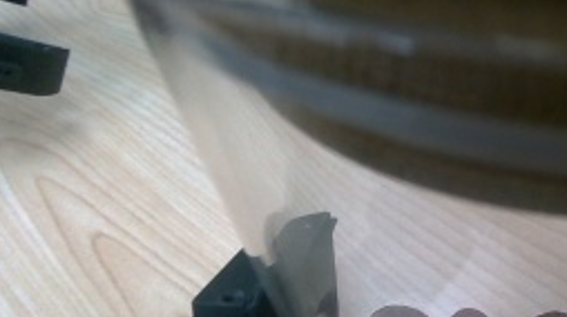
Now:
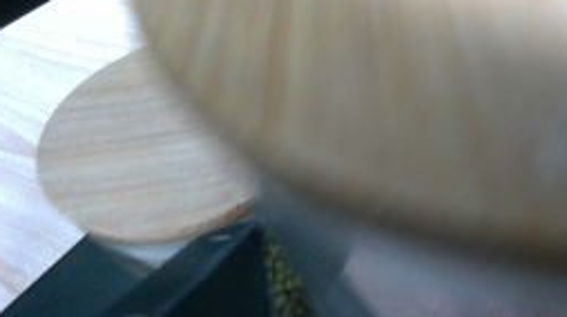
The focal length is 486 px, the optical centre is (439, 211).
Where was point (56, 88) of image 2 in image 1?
out of view
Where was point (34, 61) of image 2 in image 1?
out of view
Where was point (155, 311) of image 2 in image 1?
on the gripper
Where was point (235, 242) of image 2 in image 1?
on the gripper
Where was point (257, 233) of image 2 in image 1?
on the gripper
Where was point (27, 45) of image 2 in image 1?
out of view
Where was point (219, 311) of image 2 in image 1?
on the gripper
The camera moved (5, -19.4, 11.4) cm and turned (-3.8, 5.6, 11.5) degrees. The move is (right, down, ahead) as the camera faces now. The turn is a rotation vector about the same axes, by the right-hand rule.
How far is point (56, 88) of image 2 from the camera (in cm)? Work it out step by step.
In image 1: out of view, so can't triangulate
Depth ≈ 27.8 cm
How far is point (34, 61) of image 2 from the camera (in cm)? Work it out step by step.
In image 1: out of view, so can't triangulate
Depth ≈ 29.4 cm
